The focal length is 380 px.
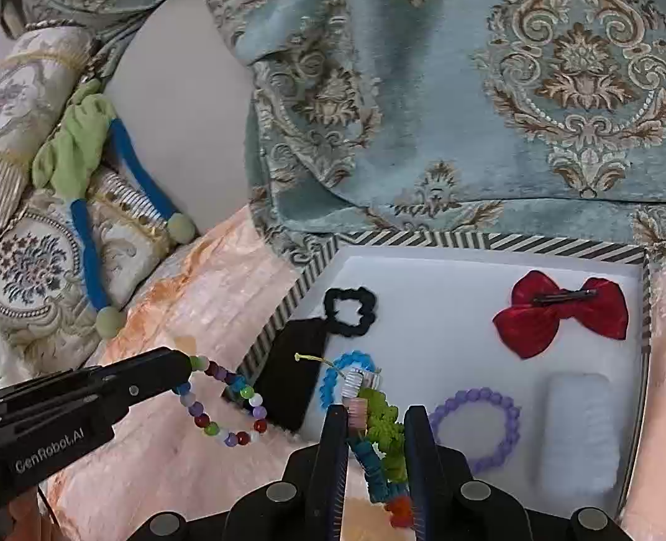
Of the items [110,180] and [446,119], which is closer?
[446,119]

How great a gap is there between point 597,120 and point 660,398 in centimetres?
25.8

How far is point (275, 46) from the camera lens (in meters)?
0.407

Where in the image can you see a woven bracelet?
(384, 446)

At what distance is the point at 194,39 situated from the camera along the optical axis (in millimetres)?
541

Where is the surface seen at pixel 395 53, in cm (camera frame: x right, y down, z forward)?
(6.1, -23.8, 36.5)

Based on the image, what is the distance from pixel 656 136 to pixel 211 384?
1.696ft

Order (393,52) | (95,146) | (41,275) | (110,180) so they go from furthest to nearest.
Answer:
(110,180)
(95,146)
(41,275)
(393,52)

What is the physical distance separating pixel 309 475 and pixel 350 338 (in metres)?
0.281

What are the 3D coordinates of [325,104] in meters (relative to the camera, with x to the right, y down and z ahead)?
(-0.013, -0.218, 0.471)

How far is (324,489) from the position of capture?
0.071 m

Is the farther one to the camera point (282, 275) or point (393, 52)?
point (282, 275)

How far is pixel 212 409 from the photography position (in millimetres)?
371

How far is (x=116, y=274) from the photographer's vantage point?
29.38 inches

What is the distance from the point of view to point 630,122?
258 millimetres

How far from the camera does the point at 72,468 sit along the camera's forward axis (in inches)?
14.47

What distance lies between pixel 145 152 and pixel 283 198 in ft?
1.628

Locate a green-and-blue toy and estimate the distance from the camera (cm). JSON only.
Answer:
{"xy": [85, 179], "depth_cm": 75.8}

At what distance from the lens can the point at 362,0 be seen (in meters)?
0.336
